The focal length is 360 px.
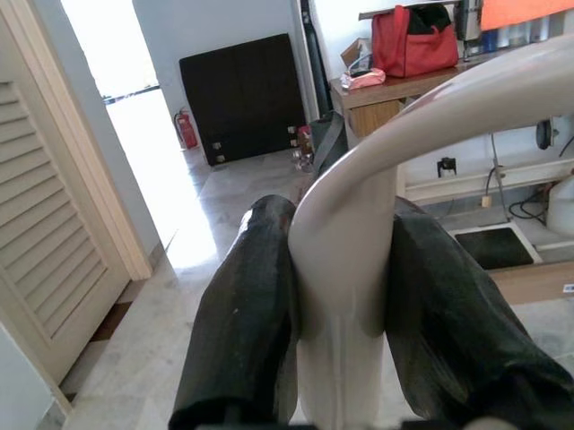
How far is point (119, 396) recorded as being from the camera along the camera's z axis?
3.584 ft

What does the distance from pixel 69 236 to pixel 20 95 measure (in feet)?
1.706

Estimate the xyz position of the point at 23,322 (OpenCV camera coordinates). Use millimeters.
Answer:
(-802, 349, 1088)

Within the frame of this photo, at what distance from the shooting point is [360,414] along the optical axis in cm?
9.5

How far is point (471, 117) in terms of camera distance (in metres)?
0.055

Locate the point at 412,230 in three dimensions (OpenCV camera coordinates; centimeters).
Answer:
(2.5, 0.5, 7.3)

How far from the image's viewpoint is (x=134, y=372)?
46.03 inches

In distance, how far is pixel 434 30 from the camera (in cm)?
94.7

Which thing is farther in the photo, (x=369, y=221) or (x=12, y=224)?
(x=12, y=224)

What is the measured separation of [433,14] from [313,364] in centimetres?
109.5

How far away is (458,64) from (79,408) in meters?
1.504

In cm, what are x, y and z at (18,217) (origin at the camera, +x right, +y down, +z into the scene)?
(-86.7, 3.2, 115.4)

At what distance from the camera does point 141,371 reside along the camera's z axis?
116.7 centimetres

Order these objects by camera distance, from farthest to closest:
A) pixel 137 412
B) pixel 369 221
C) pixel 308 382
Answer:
pixel 137 412 > pixel 308 382 > pixel 369 221

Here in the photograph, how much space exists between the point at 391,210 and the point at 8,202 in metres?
1.391

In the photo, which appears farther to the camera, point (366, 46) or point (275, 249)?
point (366, 46)

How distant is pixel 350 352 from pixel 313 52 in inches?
52.38

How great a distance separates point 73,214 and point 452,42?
1429 millimetres

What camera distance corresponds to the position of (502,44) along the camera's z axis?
1093 mm

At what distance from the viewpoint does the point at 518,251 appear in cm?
117.5

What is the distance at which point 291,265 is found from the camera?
2.69 inches

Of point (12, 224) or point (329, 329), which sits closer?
point (329, 329)

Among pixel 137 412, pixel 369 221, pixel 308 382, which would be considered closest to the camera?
pixel 369 221
